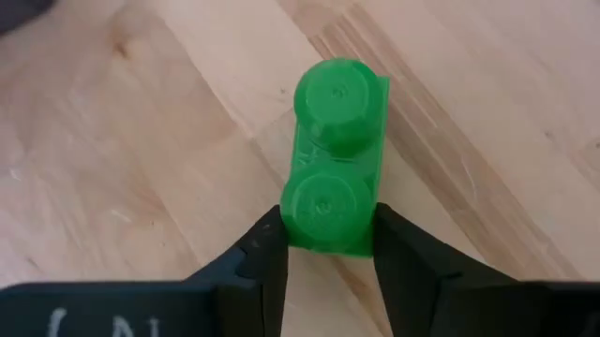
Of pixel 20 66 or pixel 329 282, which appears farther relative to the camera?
pixel 20 66

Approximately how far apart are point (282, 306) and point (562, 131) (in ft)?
0.377

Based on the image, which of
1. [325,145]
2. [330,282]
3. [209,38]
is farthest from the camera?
[209,38]

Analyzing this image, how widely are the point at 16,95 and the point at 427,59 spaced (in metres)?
0.193

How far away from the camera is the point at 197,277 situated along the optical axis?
61 millimetres

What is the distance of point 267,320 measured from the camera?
69 millimetres

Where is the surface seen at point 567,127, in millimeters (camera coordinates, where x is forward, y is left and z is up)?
(108, -95, 16)

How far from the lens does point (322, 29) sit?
12.8 centimetres

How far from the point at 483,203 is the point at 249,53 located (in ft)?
0.363

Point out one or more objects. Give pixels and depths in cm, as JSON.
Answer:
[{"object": "green block", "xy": [335, 154], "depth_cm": 9.8}]

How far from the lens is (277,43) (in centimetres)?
13.0

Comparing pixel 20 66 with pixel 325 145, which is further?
pixel 20 66

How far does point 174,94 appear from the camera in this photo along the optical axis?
0.443ft

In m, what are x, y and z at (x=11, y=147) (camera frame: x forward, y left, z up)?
(0.146, 0.141, 0.012)

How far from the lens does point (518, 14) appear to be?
0.115m

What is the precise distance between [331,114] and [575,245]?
0.096m

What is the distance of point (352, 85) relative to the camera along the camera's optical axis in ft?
0.288

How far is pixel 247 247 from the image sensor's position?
0.074 metres
